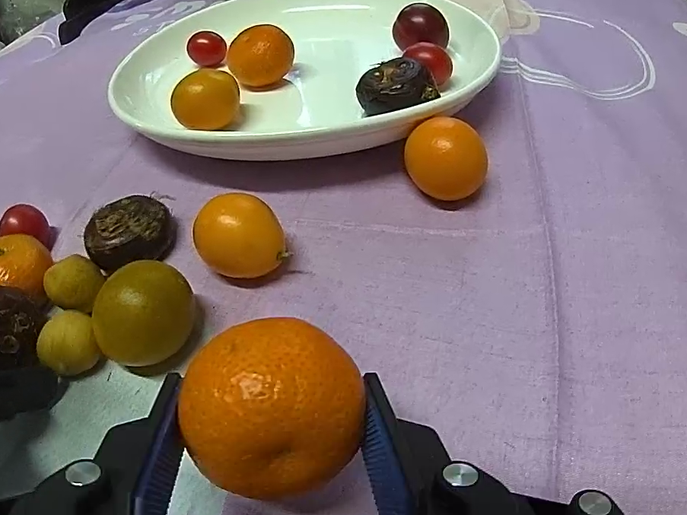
Teleop here, how wide is the orange fruit @ (272,395) so I can set the jaws? Roughly is fine. Spell it out.
Four centimetres.
Which lies at the greater depth: the white oval plate or the orange fruit @ (272,395)?
The white oval plate.
